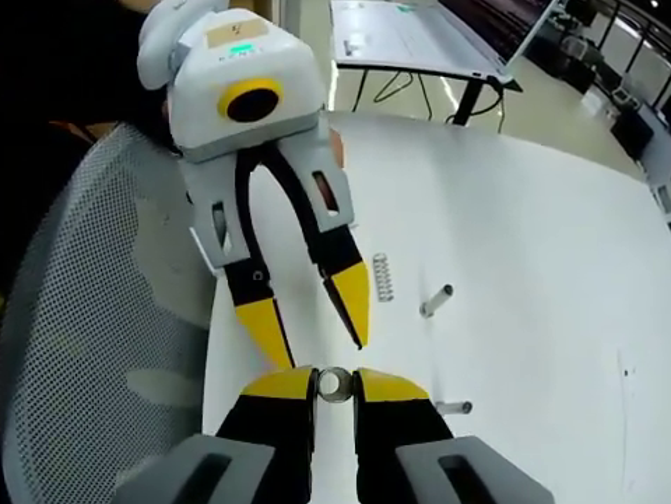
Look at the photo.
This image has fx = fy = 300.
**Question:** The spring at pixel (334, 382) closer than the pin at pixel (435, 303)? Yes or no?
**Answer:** yes

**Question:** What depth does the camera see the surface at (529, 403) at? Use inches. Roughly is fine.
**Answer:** 10 inches

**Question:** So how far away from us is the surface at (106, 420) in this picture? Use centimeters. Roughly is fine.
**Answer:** 16 centimeters

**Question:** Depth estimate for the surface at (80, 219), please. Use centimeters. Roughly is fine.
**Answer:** 17 centimeters

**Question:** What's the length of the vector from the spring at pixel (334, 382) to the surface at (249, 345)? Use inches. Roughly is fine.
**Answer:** 7 inches

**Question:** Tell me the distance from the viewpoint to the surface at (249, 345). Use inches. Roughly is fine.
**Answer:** 11 inches

